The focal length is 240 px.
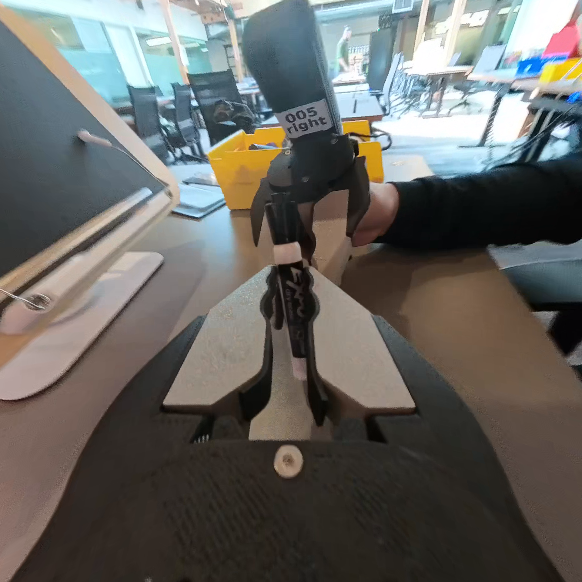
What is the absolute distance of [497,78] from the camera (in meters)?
2.319

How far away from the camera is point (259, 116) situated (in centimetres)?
231.6

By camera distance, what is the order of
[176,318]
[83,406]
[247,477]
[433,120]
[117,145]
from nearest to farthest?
1. [247,477]
2. [83,406]
3. [176,318]
4. [117,145]
5. [433,120]

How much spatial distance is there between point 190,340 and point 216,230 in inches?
14.55

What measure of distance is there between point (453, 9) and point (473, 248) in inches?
280.75

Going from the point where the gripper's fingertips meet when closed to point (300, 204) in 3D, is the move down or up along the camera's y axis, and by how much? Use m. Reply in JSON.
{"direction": "up", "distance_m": 0.057}

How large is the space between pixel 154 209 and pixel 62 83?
0.533 ft

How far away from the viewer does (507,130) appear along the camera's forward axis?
3272mm

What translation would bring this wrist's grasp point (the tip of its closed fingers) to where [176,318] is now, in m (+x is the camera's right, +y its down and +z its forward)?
(-0.125, 0.045, 0.114)

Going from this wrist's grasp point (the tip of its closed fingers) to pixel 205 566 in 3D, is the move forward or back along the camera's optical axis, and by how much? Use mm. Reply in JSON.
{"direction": "back", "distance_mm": 115}

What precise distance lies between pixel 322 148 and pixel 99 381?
277 mm

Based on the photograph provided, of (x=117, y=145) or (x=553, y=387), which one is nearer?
(x=553, y=387)

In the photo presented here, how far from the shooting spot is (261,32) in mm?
133

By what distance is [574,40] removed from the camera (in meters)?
1.924

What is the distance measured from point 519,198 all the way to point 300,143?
9.87 inches

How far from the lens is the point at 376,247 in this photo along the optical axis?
33.3cm

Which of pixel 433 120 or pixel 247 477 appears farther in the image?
pixel 433 120

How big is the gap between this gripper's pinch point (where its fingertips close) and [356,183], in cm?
8.2

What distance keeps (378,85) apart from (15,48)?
18.541 ft

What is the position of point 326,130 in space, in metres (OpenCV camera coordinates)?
(0.029, -0.130, 0.198)

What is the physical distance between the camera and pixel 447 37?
456.3 centimetres

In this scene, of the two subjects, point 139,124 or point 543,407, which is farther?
point 139,124

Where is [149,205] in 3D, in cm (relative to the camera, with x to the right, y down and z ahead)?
(-15.3, -9.3, 26.4)

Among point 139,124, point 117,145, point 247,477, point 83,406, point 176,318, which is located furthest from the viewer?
point 139,124

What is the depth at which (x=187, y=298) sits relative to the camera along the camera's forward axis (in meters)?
0.290

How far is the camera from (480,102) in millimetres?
4477

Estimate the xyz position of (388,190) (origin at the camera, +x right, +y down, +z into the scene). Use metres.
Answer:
(0.104, -0.108, 0.261)
